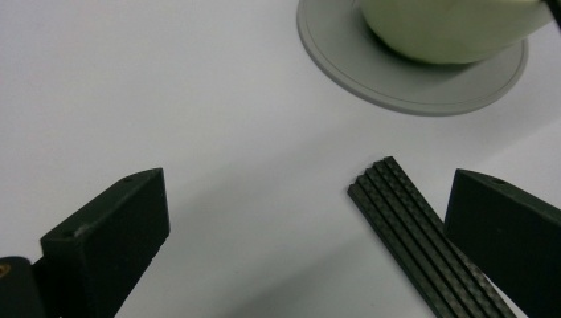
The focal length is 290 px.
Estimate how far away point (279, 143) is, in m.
0.16
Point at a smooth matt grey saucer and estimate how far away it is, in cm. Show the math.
Pixel: (417, 89)
Endpoints: (301, 38), (511, 87)
Apparent size = √((511 - 301)² + (87 - 38)²) = 216 px
Actual size ≈ 13.7 cm
Depth = focal length · actual size / apparent size = 290 · 13.7 / 216 = 18.4 cm
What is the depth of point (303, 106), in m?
0.17
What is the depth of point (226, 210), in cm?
14.6
